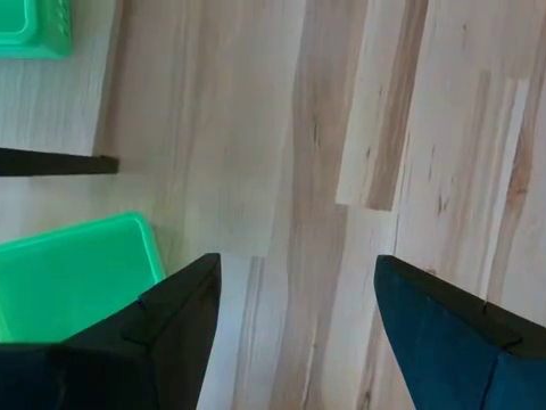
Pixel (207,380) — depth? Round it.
11 in
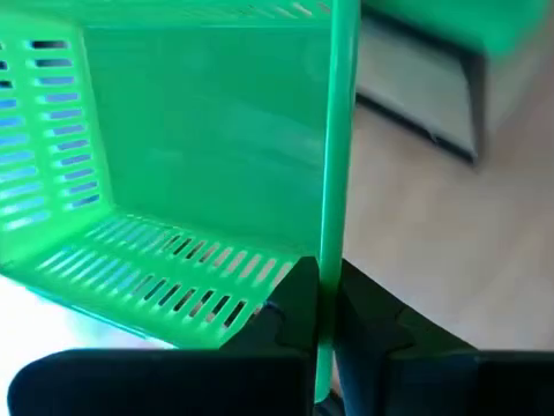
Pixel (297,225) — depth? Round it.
7 in
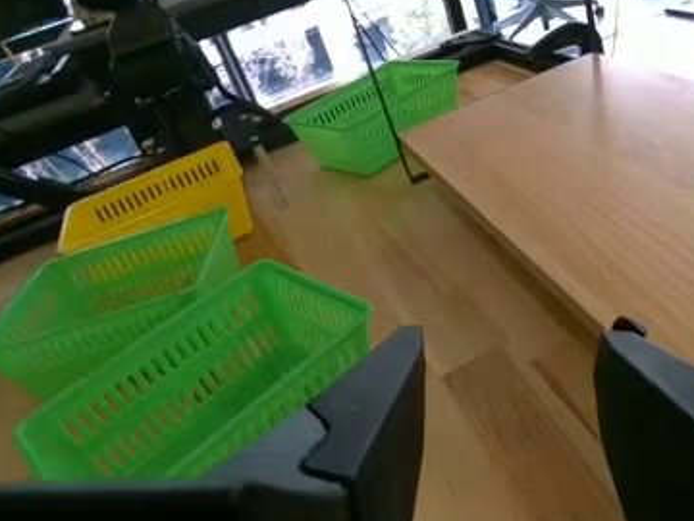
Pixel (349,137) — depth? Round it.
22 in
